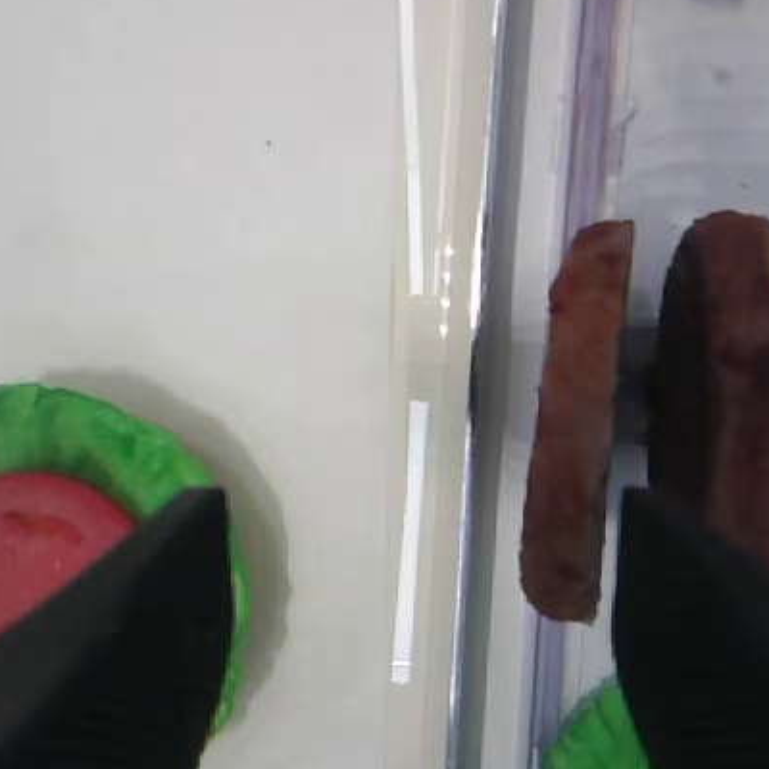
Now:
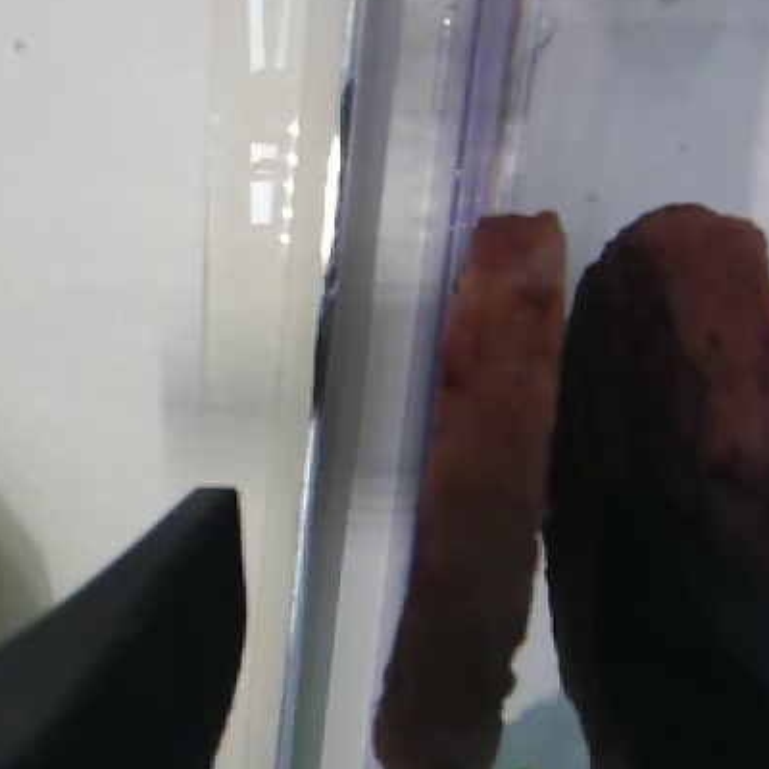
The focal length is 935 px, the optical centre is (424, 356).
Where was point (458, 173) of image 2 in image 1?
[568, 212]
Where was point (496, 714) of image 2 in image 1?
[597, 518]
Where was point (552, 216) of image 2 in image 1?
[630, 222]
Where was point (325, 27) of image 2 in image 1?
[473, 119]
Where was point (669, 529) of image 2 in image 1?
on the gripper
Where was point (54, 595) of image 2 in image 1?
[287, 533]
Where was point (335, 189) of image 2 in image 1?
[482, 230]
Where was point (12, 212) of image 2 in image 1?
[264, 257]
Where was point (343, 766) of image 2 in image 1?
[500, 679]
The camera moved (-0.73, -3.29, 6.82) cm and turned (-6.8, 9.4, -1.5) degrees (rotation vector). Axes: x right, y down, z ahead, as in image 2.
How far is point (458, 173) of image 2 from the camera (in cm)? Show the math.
Match in image 1: (568, 212)
Lens distortion: small
With the camera's turn undone = (568, 212) rotated by (6.8, -9.4, 1.5) degrees = (420, 100)
Parallax in y = 100 − 173 = -73 px
Pixels from centre = 100 − 356 = -256 px
Depth = (focal length × move down − pixels from centre × move ahead) / parallax = (935 × (-3.29) − (-256) × 6.82) / (-73) = (-3076.15 − (-1745.92)) / (-73) = -1330.23 / (-73) = 18.2 cm
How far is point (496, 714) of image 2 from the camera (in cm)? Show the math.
Match in image 1: (597, 518)
Lens distortion: small
With the camera's turn undone = (597, 518) rotated by (6.8, -9.4, 1.5) degrees = (438, 406)
Parallax in y = 406 − 714 = -308 px
Pixels from centre = 406 − 356 = 50 px
Depth = (focal length × move down − pixels from centre × move ahead) / parallax = (935 × (-3.29) − 50 × 6.82) / (-308) = (-3076.15 − 341) / (-308) = -3417.15 / (-308) = 11.1 cm
